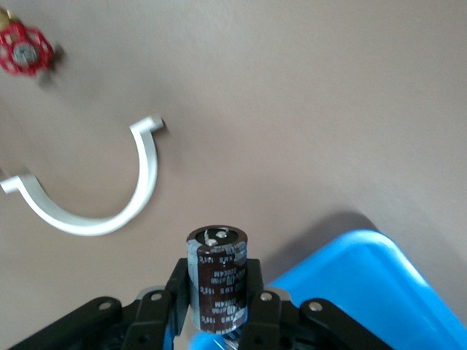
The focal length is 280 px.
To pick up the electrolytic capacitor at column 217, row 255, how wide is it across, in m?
Looks like 0.026 meters.

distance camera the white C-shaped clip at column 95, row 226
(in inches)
The depth is 12.2 inches.

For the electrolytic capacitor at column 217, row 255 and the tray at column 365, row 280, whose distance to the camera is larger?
It would be the tray.

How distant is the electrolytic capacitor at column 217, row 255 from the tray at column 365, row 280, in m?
About 0.248 meters apart.

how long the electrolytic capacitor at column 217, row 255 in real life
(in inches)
2.0 inches, roughly.

